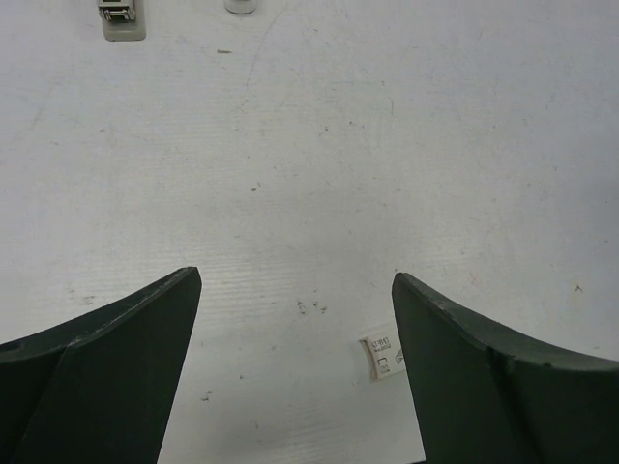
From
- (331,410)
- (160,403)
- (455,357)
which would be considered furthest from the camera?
(331,410)

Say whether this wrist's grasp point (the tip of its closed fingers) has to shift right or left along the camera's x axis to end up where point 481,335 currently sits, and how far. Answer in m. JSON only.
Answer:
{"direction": "right", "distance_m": 0.043}

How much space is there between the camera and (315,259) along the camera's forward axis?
295 millimetres

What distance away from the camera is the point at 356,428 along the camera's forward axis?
0.874 ft

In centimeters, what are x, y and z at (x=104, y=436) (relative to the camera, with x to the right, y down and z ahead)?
(-4.5, 4.5, 8.4)

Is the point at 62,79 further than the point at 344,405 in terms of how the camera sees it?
Yes

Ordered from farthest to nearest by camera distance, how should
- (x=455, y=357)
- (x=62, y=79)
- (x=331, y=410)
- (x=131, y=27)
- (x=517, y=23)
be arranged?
1. (x=517, y=23)
2. (x=131, y=27)
3. (x=62, y=79)
4. (x=331, y=410)
5. (x=455, y=357)

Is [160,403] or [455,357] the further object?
[160,403]

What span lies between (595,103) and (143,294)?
478 mm

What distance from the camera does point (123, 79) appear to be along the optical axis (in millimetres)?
308

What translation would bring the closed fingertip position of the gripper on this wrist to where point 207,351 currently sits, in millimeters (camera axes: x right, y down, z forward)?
(-64, 63, 114)

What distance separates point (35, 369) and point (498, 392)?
80 mm

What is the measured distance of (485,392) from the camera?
72 millimetres

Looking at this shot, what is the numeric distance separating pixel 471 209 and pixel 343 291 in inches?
5.50

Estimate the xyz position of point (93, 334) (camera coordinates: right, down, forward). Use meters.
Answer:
(-0.047, 0.022, 0.083)

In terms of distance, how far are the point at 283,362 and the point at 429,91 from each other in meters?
0.28

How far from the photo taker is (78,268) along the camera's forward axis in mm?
263

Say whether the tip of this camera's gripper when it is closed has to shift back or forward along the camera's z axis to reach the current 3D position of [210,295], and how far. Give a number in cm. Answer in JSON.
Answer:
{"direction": "forward", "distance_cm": 12.4}

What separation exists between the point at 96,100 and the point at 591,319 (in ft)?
1.48

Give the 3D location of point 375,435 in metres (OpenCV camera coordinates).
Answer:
(0.048, 0.141, 0.268)

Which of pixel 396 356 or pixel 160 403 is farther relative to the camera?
pixel 396 356

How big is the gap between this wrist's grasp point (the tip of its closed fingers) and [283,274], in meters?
0.14

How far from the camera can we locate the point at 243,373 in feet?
0.86

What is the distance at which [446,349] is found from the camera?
0.301 feet

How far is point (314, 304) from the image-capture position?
0.28 meters

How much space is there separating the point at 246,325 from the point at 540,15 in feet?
1.50

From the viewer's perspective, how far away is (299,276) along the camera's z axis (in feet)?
0.95
